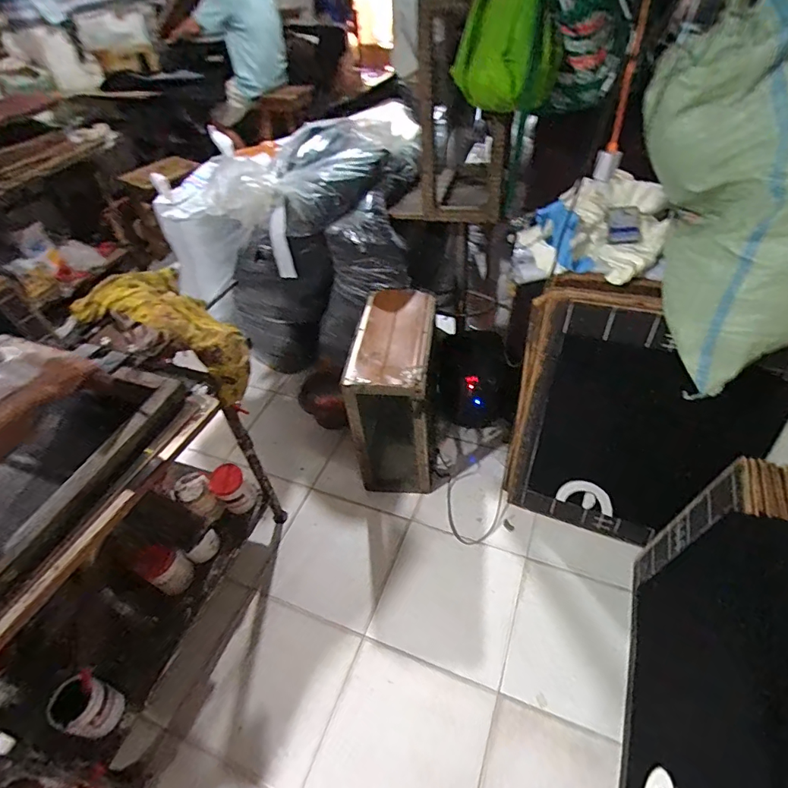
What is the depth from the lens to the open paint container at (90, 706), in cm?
104.4
